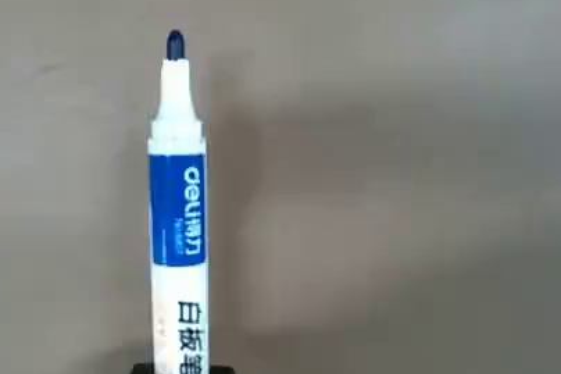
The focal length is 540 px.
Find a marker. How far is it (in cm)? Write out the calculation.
Position in the image: (178, 230)
Opposite edges: (151, 284), (206, 283)
Size in pixels = √((206 - 151)² + (284 - 283)²) = 55 px
True size ≈ 1.4 cm
Depth = focal length × true size / size in pixels = 540 × 1.4 / 55 = 13.7 cm
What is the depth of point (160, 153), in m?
0.125
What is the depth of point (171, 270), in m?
0.130
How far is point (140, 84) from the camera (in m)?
0.168
